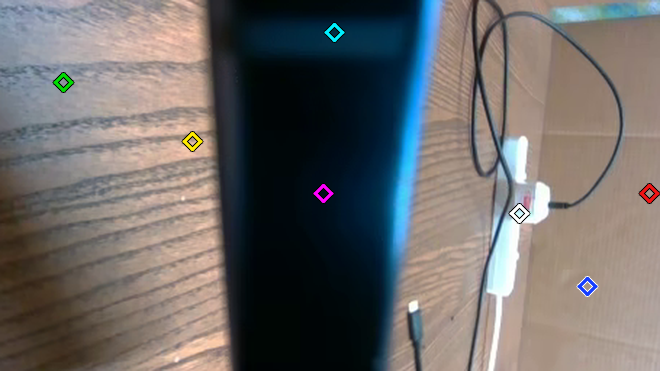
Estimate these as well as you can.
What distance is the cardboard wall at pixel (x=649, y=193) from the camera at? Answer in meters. approximately 0.872 metres
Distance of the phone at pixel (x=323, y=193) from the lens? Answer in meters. approximately 0.045 metres
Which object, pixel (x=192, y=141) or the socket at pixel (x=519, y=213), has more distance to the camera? the socket at pixel (x=519, y=213)
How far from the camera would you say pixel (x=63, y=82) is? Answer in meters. approximately 0.121 metres
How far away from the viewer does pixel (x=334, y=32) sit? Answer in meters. approximately 0.040 metres
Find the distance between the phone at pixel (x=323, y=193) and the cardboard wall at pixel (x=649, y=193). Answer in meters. approximately 1.005 metres
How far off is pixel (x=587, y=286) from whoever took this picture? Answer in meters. approximately 0.919 metres
